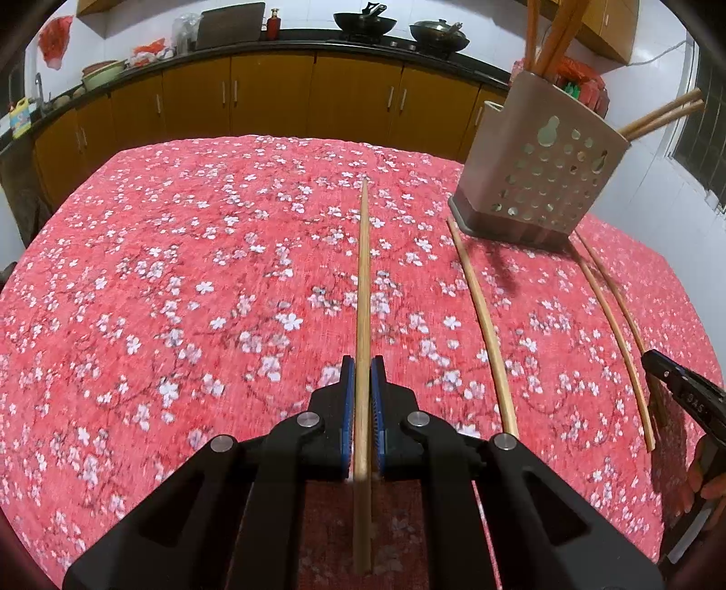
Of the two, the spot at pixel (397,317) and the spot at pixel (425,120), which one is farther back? The spot at pixel (425,120).
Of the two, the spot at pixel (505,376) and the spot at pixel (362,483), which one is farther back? The spot at pixel (505,376).
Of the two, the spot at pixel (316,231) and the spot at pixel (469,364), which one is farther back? The spot at pixel (316,231).
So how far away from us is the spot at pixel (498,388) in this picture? Roughly 13.0 centimetres.
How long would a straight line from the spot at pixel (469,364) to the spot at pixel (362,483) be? Roughly 8.4 centimetres.
